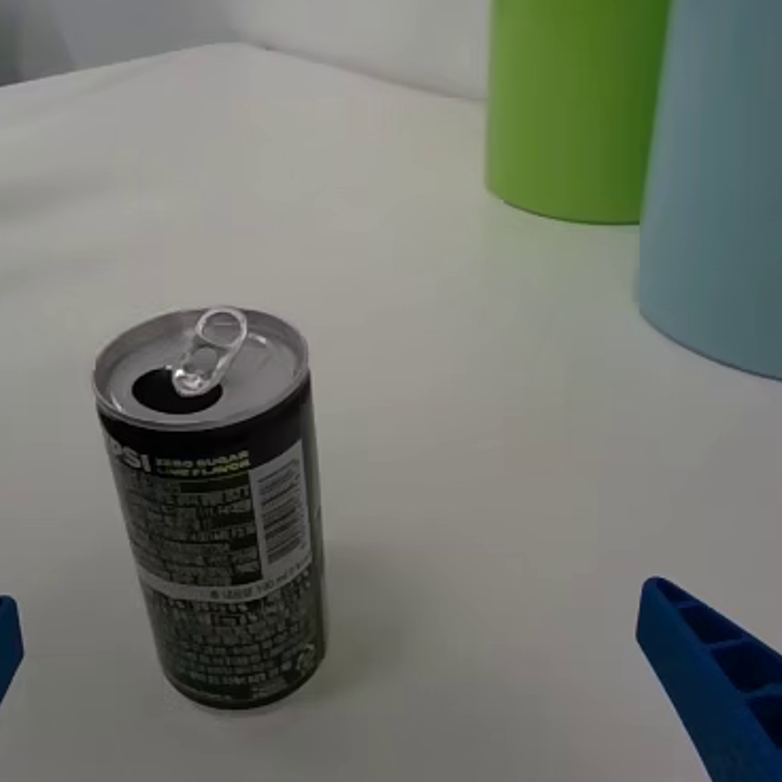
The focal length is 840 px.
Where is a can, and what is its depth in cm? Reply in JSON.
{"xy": [211, 447], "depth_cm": 18.3}
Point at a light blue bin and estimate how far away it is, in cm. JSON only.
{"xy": [742, 230], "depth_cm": 34.7}
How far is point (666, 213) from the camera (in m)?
0.380
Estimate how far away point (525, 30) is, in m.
0.479
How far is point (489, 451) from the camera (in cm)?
33.2
